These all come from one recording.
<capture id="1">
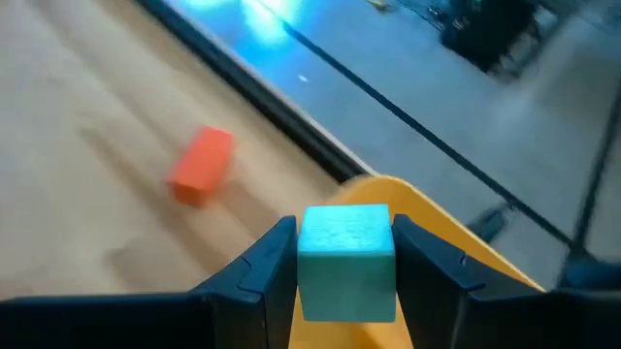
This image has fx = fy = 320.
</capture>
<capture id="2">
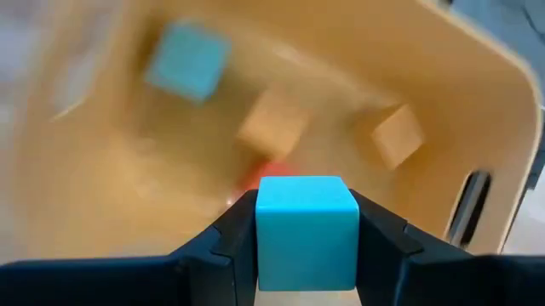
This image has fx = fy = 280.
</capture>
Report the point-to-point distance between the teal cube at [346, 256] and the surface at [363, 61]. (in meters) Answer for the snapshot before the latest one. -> Roughly 2.126 metres.
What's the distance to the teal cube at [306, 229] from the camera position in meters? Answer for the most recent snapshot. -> Roughly 0.080 metres.
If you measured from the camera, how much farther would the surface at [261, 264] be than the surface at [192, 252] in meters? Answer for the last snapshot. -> Roughly 0.022 metres.
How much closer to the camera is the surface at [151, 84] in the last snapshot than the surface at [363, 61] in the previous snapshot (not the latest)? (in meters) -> 1.892 metres.
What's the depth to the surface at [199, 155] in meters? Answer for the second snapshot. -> Roughly 0.170 metres.
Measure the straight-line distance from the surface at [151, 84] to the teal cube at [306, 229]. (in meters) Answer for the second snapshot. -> Roughly 0.128 metres.
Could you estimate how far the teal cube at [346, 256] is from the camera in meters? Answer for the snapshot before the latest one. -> Roughly 0.090 metres.
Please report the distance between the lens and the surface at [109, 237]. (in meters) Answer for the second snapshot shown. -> Roughly 0.165 metres.
